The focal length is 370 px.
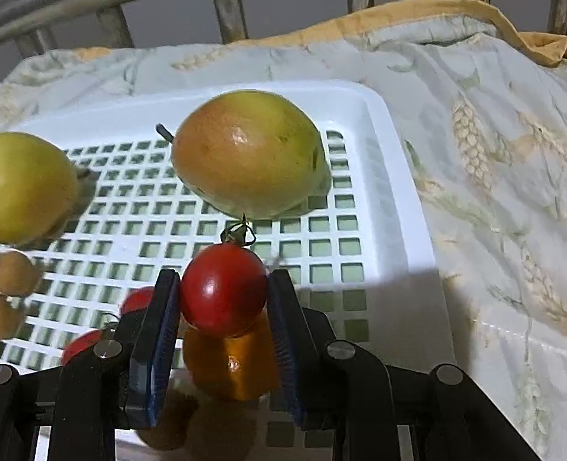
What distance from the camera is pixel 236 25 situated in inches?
13.69

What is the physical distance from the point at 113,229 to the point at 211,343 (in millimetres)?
119

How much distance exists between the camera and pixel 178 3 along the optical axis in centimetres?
116.5

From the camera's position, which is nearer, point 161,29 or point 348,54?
point 348,54

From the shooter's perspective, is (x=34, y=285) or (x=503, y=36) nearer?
(x=34, y=285)

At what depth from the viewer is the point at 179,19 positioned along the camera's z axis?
1.215m

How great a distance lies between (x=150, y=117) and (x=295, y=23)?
1.201 metres

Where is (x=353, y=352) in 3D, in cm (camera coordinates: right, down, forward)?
(1.6, 2.8, 7.9)

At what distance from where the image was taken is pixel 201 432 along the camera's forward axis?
0.115 metres

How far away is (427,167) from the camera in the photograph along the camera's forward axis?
0.216m

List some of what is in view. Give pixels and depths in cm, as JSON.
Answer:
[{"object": "white tray", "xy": [392, 171], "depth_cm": 18.9}, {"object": "pear", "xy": [249, 153], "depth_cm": 16.1}]

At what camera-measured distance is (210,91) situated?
9.84 inches

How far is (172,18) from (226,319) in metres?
1.450

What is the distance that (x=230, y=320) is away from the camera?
0.111 m

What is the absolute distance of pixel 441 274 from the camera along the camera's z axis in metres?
0.179

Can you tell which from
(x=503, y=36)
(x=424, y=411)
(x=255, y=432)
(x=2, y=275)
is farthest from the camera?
(x=503, y=36)

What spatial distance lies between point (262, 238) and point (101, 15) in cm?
33.4

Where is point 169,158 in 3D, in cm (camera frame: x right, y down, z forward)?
(-7.9, -5.0, 24.3)
